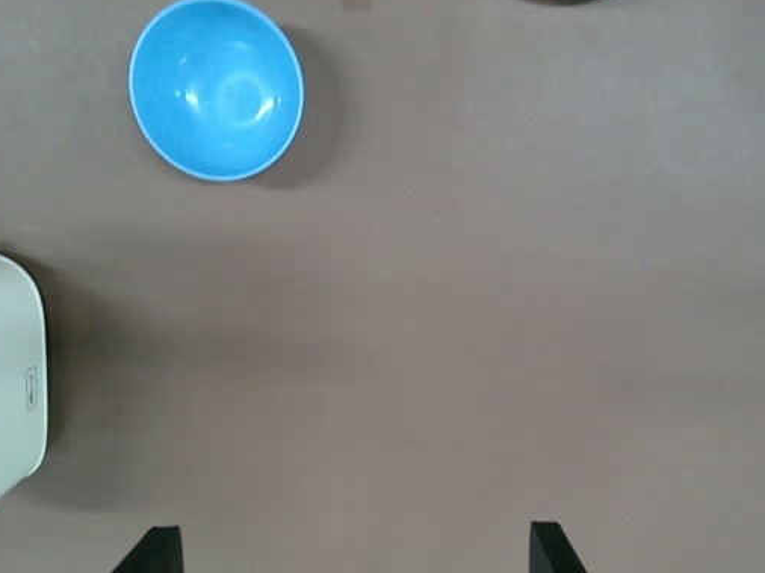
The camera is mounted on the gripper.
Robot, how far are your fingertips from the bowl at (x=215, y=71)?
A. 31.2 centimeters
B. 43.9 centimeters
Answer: B
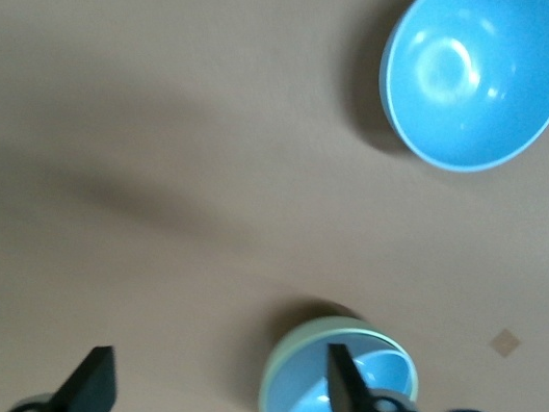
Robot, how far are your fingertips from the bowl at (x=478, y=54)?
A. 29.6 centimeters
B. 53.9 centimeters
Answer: A
